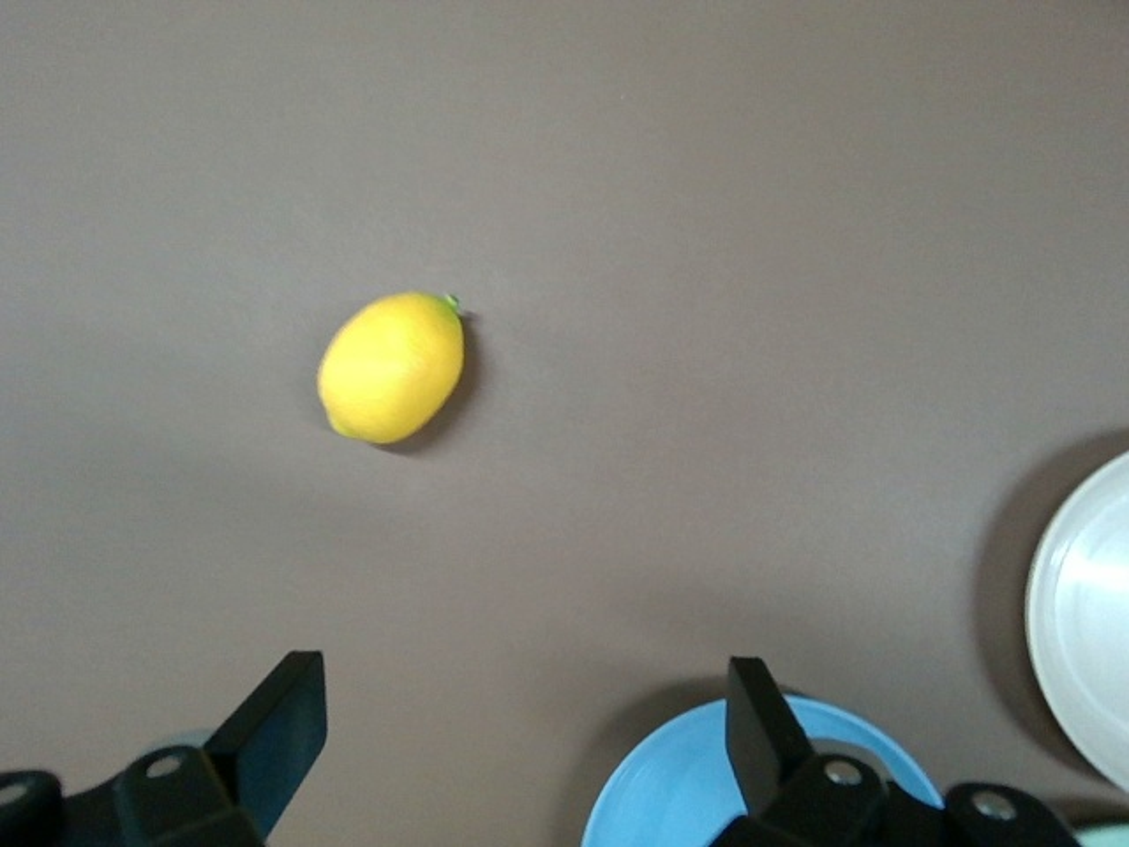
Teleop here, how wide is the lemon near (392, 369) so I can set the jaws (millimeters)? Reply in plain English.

The lemon near (392, 369) measures 73 millimeters across.

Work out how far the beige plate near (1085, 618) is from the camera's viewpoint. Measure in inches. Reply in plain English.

In this image, the depth of the beige plate near (1085, 618) is roughly 14.3 inches.

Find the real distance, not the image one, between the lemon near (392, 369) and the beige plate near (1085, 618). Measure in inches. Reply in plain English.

distance from the lemon near (392, 369) to the beige plate near (1085, 618) is roughly 15.3 inches

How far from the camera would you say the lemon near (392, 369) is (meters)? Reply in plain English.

From the lens, the lemon near (392, 369) is about 0.338 meters away.

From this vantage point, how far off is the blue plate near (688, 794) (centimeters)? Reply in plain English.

The camera sees the blue plate near (688, 794) at a depth of 37.0 centimeters.

